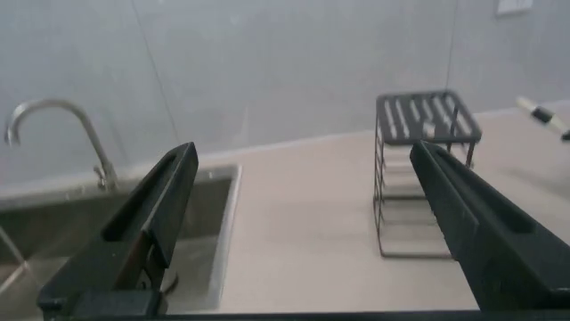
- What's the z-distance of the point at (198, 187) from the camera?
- 75.4 cm or so.
